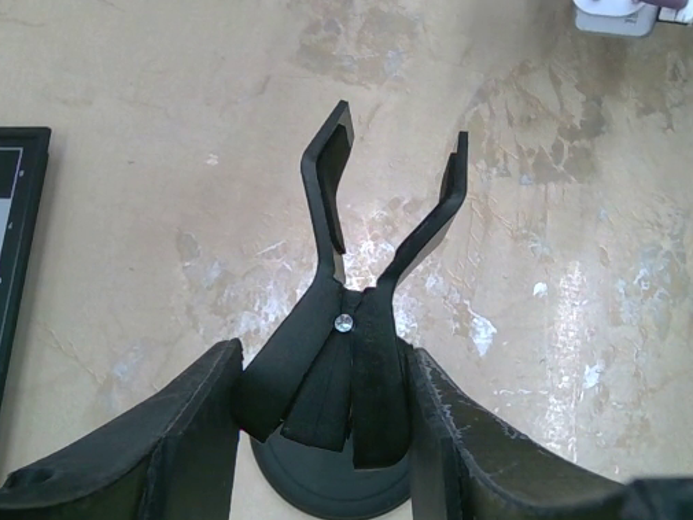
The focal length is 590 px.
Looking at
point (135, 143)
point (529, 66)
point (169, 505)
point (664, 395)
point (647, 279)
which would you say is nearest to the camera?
point (169, 505)

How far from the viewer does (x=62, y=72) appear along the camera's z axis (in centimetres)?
41.9

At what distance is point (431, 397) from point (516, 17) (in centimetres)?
41.2

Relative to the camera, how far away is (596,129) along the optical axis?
408mm

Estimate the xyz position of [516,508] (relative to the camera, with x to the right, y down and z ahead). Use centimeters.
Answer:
(1.6, 2.3, 5.4)

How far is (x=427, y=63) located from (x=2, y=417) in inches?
14.02

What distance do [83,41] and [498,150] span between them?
1.013ft

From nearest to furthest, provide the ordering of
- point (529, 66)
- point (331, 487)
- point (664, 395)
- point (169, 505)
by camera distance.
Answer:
point (169, 505), point (331, 487), point (664, 395), point (529, 66)

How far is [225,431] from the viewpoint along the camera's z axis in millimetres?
122

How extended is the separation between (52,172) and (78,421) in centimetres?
16.5

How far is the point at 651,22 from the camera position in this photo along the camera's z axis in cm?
30.1

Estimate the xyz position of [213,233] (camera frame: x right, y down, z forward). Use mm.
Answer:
(-85, -17, 377)

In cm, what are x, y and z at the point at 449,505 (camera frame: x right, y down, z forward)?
(1.5, 3.5, 8.3)

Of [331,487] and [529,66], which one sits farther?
[529,66]

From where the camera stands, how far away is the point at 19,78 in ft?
1.365

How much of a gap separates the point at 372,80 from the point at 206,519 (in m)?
0.361

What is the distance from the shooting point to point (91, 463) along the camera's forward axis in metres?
0.078

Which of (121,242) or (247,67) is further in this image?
(247,67)

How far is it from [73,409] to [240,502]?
0.110 m

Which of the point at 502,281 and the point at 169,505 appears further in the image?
the point at 502,281

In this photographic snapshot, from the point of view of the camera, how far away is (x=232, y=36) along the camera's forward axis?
43.2cm

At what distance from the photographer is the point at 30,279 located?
1.195ft

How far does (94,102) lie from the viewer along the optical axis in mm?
410
